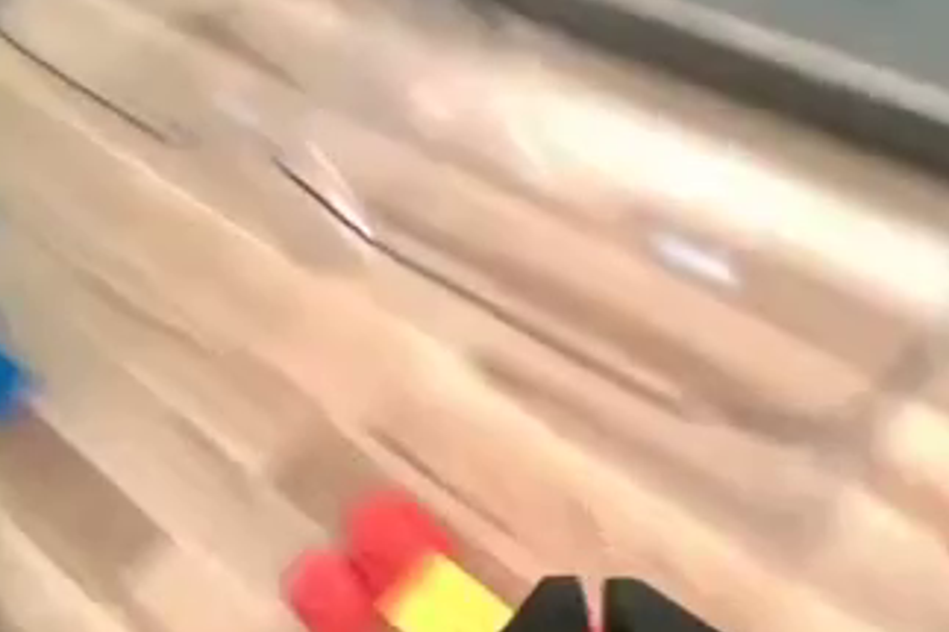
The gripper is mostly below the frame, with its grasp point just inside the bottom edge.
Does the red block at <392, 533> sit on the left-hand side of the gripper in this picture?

Yes

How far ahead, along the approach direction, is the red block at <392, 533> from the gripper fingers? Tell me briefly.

Still 23.7 cm.

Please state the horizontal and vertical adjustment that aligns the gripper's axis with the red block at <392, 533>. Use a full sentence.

Move the gripper 5.7 cm to the left and 10.2 cm down.

